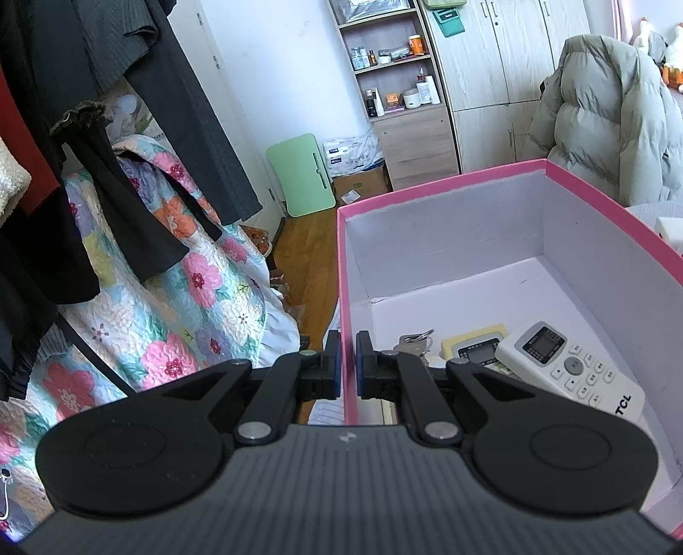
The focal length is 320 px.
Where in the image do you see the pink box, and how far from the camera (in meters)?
[444, 184], 0.256 meters

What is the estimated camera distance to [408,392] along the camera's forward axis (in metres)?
0.073

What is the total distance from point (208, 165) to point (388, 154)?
1.338 metres

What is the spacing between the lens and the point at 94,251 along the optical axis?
18.62 inches

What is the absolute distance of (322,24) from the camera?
5.324 feet

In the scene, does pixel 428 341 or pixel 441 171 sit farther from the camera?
pixel 441 171

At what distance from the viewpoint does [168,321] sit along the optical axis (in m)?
0.660

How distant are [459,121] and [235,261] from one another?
1.466 meters

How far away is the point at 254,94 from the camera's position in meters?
1.948

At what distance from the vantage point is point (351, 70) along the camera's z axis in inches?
62.73

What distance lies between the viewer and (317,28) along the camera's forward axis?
1.638 meters

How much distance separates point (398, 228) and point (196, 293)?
77.3 cm

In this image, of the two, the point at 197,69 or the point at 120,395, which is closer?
the point at 120,395

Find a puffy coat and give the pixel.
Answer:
(611, 120)

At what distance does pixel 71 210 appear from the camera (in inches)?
17.85

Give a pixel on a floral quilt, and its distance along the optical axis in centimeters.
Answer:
(171, 299), 75.4 centimeters

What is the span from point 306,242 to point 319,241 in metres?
0.100

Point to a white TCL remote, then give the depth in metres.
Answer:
(572, 372), 0.163 metres

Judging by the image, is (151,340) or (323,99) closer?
(151,340)

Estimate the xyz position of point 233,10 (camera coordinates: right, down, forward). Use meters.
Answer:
(-0.750, -1.712, 1.558)

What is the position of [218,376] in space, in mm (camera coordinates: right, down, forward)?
(-34, 31, 79)
